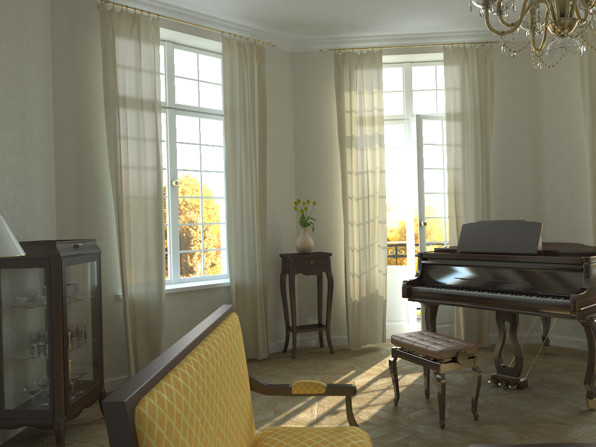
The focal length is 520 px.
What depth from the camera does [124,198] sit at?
15.1 ft

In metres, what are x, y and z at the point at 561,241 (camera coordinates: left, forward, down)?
(-2.95, 5.76, 0.20)

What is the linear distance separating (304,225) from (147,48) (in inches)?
94.9

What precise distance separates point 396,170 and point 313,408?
10.9 ft

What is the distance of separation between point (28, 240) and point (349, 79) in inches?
146

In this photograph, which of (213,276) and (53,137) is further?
(213,276)

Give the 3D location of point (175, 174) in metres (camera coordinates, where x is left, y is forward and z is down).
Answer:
(1.29, 5.42, -0.52)

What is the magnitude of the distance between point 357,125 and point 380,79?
0.59m

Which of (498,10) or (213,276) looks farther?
(213,276)

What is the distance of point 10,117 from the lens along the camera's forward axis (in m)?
3.77

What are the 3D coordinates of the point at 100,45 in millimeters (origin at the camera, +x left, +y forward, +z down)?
(1772, 4629, -1595)

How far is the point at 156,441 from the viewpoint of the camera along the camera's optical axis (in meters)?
1.18

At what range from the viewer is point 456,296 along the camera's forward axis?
14.2 ft

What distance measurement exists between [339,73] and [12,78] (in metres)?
3.40

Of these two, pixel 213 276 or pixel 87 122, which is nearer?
pixel 87 122

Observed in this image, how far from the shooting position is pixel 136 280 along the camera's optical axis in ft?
15.3

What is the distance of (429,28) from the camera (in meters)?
5.79

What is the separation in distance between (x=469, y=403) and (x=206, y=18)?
172 inches

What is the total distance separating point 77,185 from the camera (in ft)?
14.7

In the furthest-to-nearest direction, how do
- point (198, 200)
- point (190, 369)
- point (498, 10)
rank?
point (198, 200) → point (498, 10) → point (190, 369)

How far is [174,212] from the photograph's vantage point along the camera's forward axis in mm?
5402

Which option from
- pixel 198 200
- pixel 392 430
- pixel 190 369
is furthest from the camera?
pixel 198 200

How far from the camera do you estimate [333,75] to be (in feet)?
20.0
